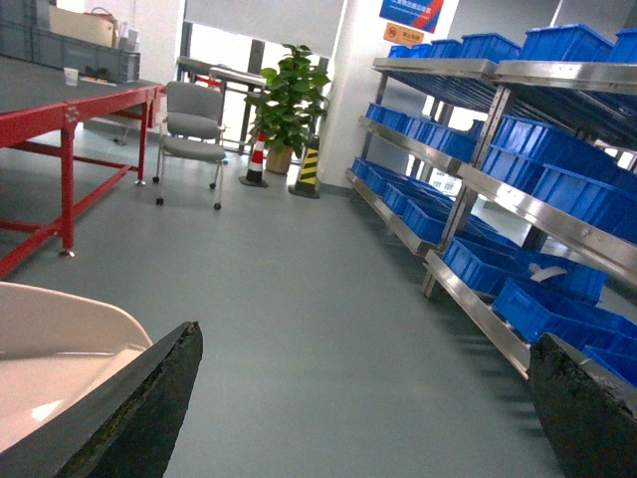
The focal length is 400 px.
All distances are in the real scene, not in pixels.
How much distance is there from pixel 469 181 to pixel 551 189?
1.852ft

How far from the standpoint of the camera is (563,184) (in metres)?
1.70

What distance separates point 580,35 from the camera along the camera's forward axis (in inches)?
69.07

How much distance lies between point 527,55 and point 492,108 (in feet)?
1.21

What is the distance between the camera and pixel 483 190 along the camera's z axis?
2.13m

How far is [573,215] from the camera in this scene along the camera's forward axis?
1637 millimetres

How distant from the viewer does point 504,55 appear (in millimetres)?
2328

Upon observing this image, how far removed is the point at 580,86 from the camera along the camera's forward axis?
1.67 metres

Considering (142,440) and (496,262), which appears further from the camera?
(496,262)

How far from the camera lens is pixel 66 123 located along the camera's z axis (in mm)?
1906

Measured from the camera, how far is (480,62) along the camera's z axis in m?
2.30

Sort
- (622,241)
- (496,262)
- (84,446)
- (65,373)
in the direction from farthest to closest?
(496,262) > (622,241) > (65,373) > (84,446)

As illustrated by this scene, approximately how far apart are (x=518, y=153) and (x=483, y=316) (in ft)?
2.75

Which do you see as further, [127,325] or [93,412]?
[127,325]

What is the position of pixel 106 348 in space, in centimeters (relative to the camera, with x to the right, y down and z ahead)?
(-15.0, 6.9, 27.0)

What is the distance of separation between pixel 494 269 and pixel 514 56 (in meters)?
1.27

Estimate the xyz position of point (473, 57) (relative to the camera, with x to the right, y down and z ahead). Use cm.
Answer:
(92.0, -118.5, 246.6)
